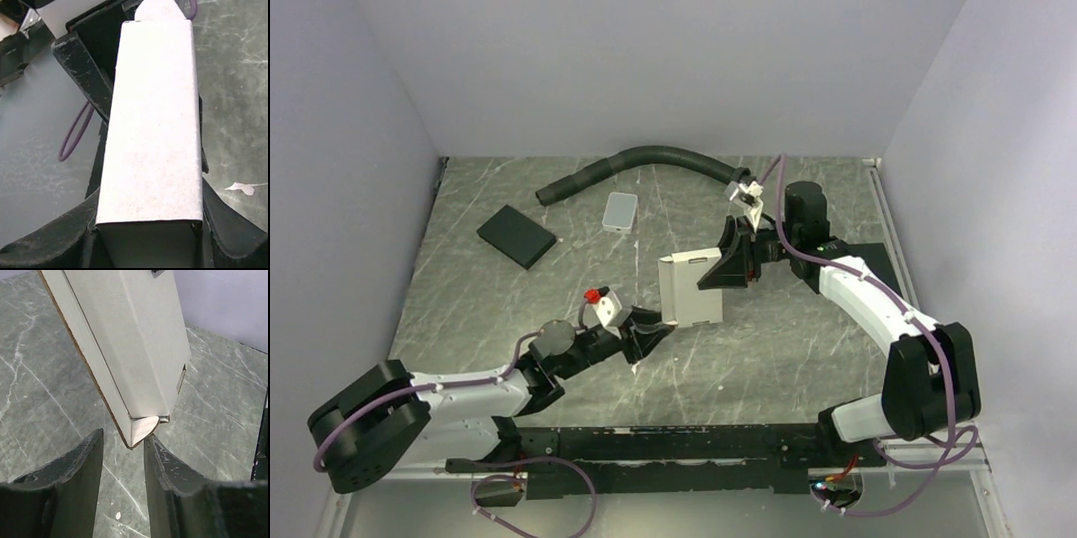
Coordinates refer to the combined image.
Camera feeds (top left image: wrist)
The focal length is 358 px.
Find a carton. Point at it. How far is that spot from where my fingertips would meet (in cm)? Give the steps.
Where the fingertips would meet: at (159, 182), depth ≈ 14.9 cm
Carton: at (151, 131), depth ≈ 9.9 cm
Forward = object depth - fingertip depth = 9.9 - 14.9 = -5.0 cm
Right of the fingertips ≈ 0.0 cm
Down from the fingertips ≈ -2.0 cm
Total distance = √(forward² + right² + down²) = √((-5.0)² + 0.0² + (-2.0)²) = 5.4 cm
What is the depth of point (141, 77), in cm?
11.2
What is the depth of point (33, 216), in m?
0.56
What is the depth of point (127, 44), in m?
0.12
